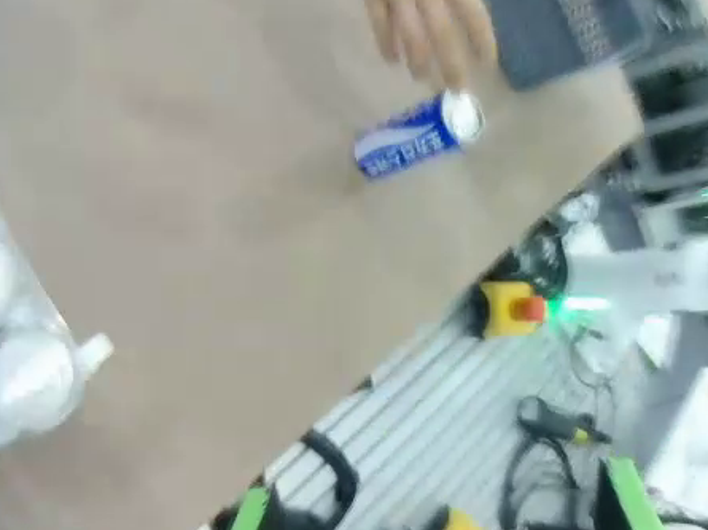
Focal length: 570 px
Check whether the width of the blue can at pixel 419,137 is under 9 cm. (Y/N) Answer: Y
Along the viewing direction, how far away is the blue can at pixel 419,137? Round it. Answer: 19 in from the camera.
